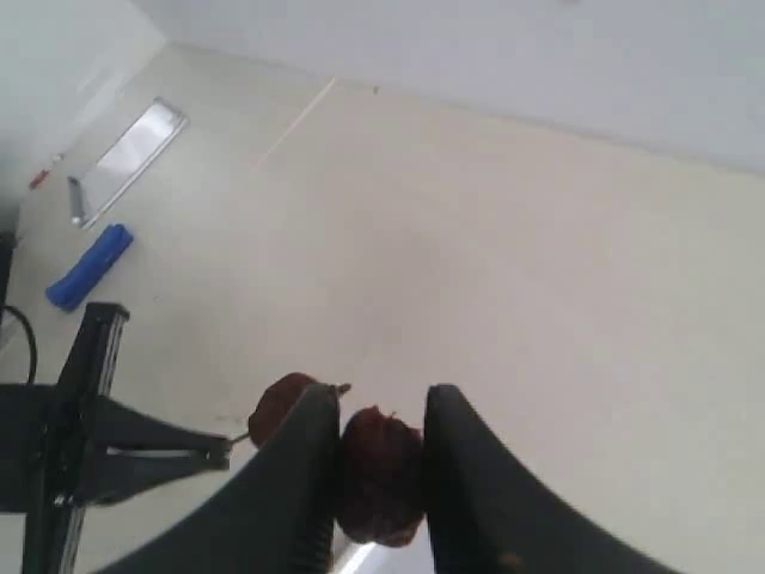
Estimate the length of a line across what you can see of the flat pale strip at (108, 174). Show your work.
Physical size: about 28.9 cm
Endpoints: (72, 211), (173, 110)
Size in pixels = sqrt((173 - 72)^2 + (211 - 110)^2) = 143 px
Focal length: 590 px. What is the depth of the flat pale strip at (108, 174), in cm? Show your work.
Distance from the camera = focal length * physical size / size in pixels = 590 * 28.9 / 143 = 119.2 cm
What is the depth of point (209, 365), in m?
0.56
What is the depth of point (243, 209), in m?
0.74
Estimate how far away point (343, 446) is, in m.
0.11
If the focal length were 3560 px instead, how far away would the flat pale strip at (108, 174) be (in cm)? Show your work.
Distance from the camera = focal length * physical size / size in pixels = 3560 * 28.9 / 143 = 719.5 cm
